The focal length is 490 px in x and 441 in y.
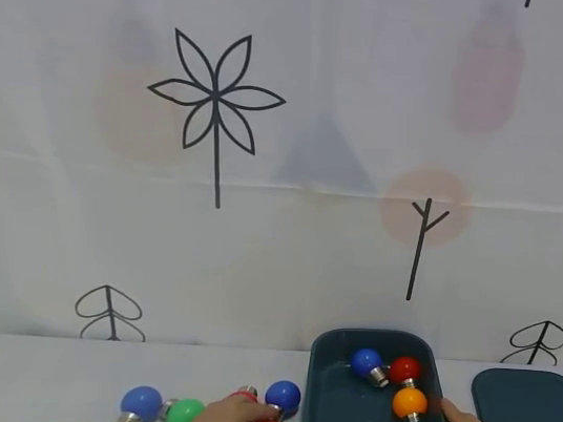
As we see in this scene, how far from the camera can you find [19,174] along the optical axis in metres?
0.679

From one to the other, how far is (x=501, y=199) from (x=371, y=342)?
0.922 feet

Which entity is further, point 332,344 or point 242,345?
point 242,345

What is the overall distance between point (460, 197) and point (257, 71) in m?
0.284

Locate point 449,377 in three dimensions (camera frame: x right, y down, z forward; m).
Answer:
(0.236, 0.265, 0.661)

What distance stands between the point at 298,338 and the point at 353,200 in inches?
10.43

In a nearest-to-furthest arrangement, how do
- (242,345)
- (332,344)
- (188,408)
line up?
(188,408), (332,344), (242,345)

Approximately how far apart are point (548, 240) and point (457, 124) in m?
0.216

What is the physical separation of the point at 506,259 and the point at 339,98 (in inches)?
12.54

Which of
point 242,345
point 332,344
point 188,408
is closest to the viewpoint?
point 188,408

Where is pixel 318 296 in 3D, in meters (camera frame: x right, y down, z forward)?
(0.052, 0.133, 0.693)

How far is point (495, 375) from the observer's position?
655mm

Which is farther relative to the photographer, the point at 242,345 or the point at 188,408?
the point at 242,345

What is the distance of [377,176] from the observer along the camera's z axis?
1.933 ft

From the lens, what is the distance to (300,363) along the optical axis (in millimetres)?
742

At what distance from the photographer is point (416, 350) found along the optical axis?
635mm

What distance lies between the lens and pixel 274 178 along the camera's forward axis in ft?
2.014

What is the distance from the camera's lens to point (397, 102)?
0.547m

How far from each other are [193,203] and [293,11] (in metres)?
0.274

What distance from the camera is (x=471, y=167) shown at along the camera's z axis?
56.3 cm

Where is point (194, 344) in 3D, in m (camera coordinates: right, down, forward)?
(-0.126, 0.221, 0.765)

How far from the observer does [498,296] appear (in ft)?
2.103
